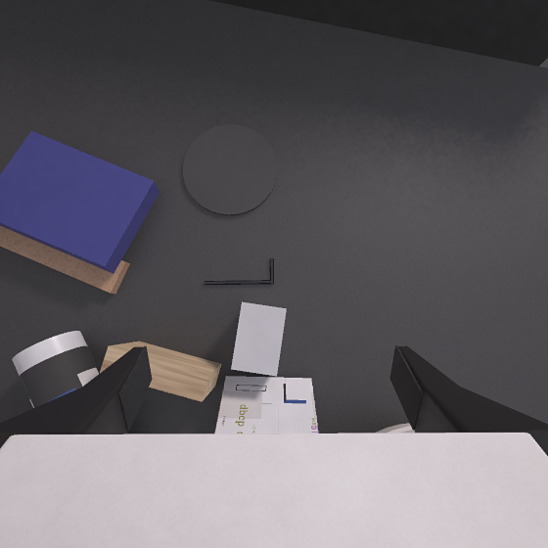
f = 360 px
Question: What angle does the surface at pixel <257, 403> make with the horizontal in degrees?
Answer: 58 deg

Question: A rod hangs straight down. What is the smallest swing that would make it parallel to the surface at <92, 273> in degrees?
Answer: 90 deg

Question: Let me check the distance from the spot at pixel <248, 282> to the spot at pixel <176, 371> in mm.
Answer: 110 mm

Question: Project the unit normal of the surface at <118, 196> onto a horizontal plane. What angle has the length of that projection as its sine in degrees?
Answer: 8 deg

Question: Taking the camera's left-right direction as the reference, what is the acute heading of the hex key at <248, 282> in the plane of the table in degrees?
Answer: 1 deg

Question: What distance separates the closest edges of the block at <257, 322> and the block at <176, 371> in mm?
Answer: 15 mm

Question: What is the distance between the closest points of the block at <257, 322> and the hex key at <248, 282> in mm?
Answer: 20 mm

